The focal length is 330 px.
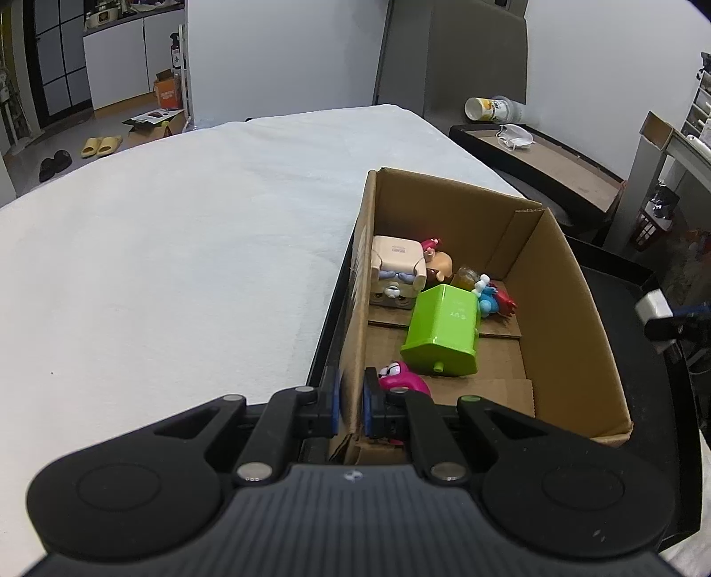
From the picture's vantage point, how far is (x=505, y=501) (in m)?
0.047

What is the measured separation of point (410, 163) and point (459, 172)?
0.080 m

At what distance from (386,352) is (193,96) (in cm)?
149.7

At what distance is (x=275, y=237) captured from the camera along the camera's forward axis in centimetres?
33.1

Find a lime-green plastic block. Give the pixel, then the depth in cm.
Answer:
[445, 328], 20.8 cm

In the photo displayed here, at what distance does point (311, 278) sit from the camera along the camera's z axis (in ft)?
0.984

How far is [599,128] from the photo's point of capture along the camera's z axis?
630 mm

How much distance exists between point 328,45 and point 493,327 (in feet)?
5.129

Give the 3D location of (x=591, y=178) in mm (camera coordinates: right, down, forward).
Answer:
(627, -308, 652)

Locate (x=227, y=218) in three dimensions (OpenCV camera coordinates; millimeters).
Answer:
(-140, -89, 347)

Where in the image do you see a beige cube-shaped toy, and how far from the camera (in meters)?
(398,270), 0.240 meters

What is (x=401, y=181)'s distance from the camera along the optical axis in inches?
9.66

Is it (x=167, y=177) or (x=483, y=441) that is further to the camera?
(x=167, y=177)

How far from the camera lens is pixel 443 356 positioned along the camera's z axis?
0.687 feet

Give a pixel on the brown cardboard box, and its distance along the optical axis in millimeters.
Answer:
(572, 311), 193 millimeters

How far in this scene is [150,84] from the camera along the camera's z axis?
176.2 centimetres

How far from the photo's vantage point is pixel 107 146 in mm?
1307

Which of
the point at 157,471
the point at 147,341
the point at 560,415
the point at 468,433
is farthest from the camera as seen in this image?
the point at 147,341

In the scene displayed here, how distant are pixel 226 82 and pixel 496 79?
113.0 centimetres

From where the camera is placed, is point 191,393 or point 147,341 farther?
point 147,341
